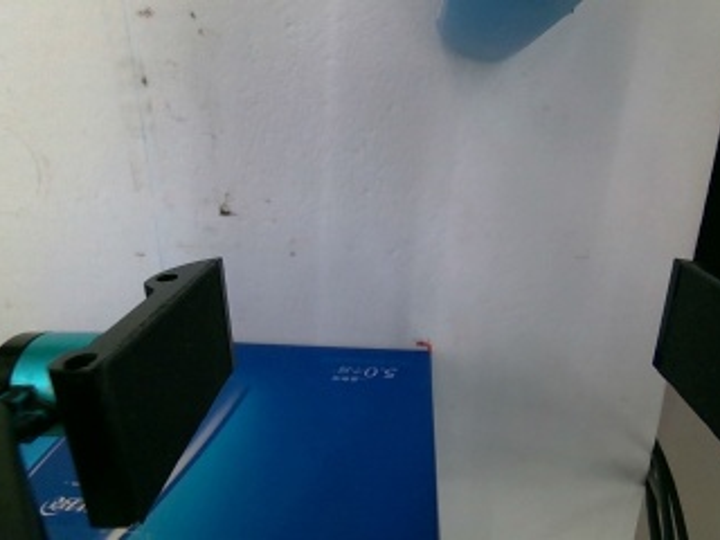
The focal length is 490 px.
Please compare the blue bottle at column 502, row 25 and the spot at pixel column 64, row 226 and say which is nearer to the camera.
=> the blue bottle at column 502, row 25
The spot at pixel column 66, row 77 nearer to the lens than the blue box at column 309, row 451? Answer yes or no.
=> no
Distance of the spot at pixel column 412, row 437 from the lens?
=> 0.210 m
